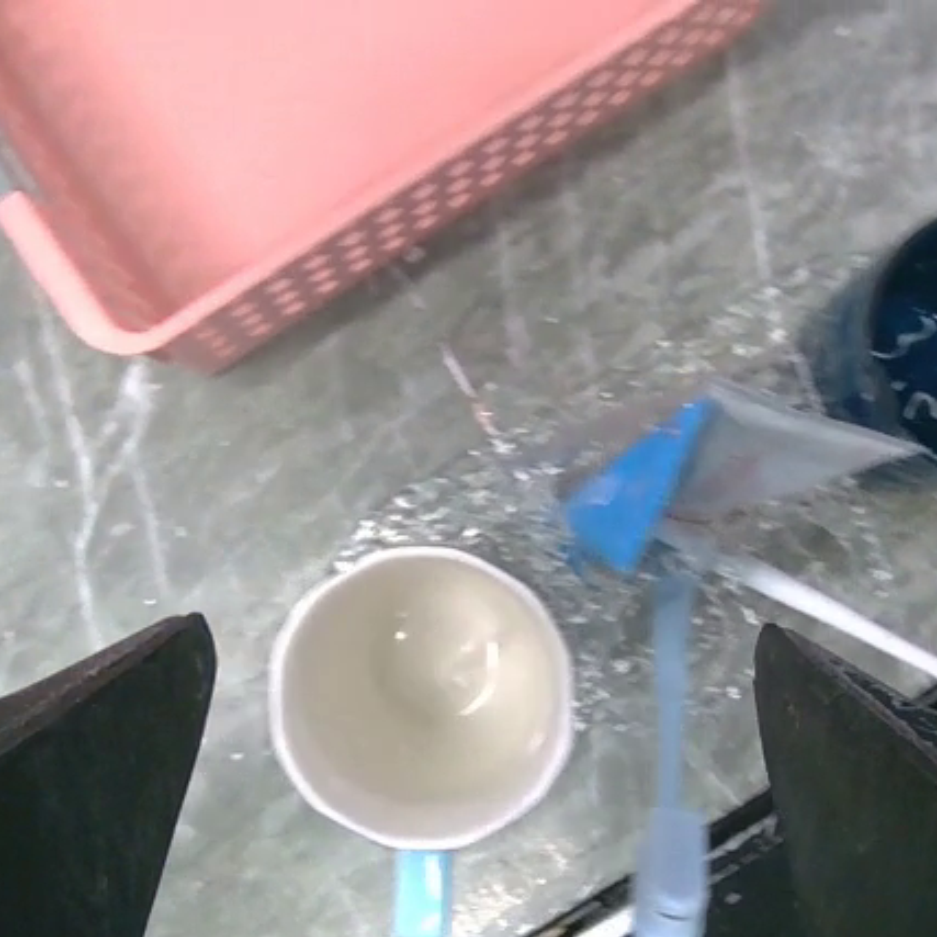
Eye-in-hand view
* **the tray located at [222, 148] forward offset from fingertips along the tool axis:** 27.3 centimeters
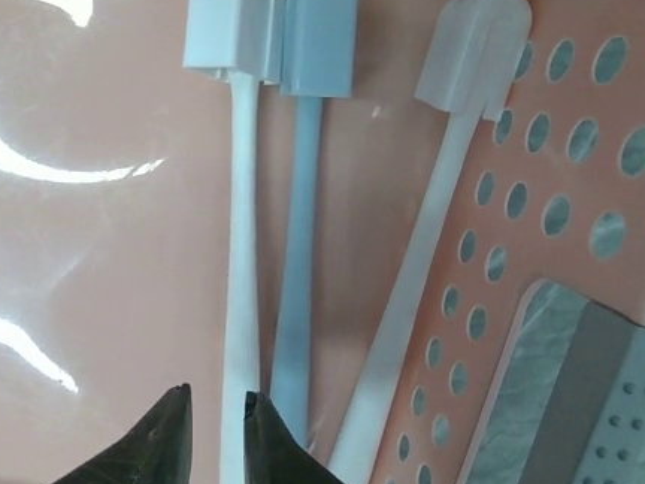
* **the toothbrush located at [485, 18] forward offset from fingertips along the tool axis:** 6.1 centimeters
